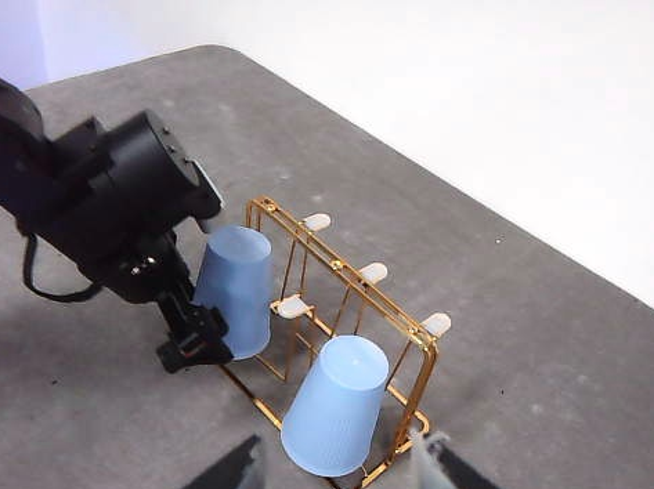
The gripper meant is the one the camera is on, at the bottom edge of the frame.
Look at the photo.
| the blue ribbed cup near (329, 422) horizontal side vs hand | Left |
| TCP to the blue ribbed cup near (329, 422) along tool axis | 32.4 cm |
